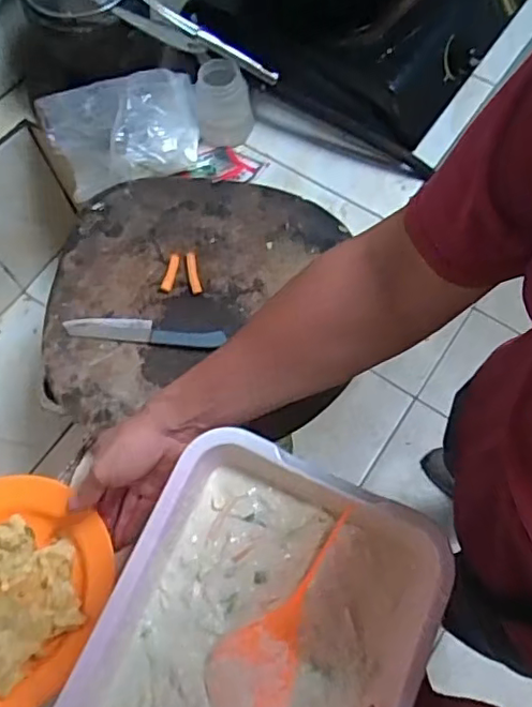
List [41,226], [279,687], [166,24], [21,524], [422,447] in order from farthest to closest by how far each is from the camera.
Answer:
[422,447] > [41,226] > [166,24] > [21,524] > [279,687]

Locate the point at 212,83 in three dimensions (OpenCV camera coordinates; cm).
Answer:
(-6.8, -34.5, 77.5)

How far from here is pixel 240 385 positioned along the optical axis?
51.9 cm

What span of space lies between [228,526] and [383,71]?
57.0 cm

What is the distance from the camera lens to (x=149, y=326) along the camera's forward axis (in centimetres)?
69.8

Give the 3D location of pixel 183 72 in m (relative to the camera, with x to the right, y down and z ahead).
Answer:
(-0.106, -0.364, 0.788)

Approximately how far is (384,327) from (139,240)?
0.392 metres

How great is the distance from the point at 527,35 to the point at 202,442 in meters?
0.807

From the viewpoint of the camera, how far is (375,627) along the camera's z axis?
523 millimetres

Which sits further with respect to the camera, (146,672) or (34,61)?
(34,61)

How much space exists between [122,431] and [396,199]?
472 mm

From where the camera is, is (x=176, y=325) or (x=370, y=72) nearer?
(x=176, y=325)

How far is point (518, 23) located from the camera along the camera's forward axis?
90.2 cm

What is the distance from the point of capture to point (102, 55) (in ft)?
2.616

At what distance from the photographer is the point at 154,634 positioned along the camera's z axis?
53.3cm

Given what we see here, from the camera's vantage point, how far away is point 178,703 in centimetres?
51.9

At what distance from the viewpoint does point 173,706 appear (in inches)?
20.67

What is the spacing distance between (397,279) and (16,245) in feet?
2.548

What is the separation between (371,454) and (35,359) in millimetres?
759

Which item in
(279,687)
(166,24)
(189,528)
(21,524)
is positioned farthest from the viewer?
(166,24)

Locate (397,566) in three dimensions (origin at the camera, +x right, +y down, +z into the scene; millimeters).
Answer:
(111, 178, 535)

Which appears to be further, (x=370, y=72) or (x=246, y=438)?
(x=370, y=72)

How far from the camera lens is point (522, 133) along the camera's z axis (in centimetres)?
32.0
